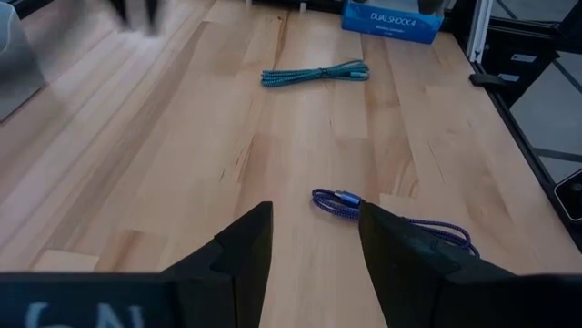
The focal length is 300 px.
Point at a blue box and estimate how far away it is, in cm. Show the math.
Pixel: (391, 18)
Edges: (342, 21), (441, 21)
Apparent size = 441 - 342 = 99 px
Real size ≈ 17.8 cm
Depth = focal length * real size / apparent size = 300 * 17.8 / 99 = 53.9 cm
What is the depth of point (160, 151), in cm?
31.0
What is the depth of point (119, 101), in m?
0.354
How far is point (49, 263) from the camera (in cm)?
22.5
